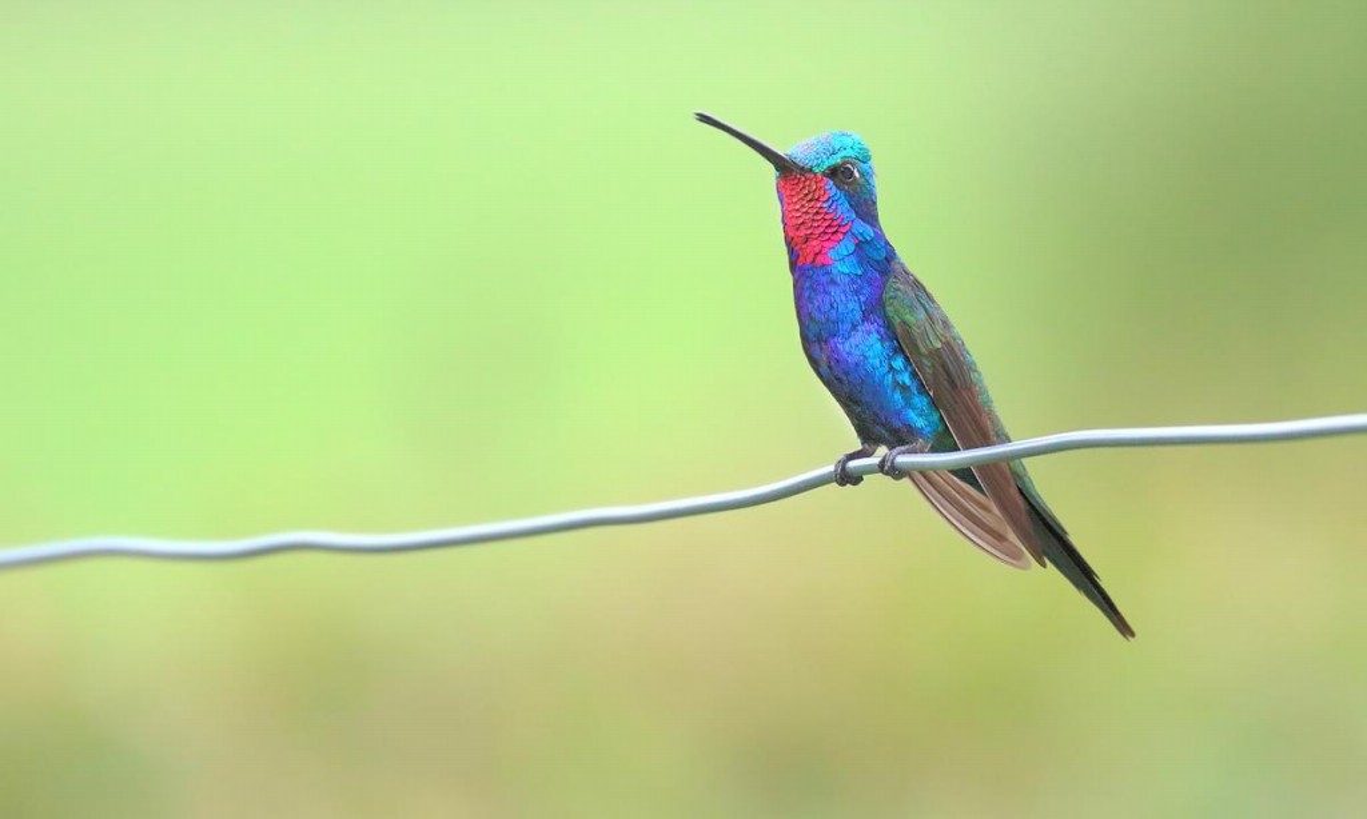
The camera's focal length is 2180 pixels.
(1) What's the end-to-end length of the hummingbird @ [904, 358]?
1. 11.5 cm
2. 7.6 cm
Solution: 1
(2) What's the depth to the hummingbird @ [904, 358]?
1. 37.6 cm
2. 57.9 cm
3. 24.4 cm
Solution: 1
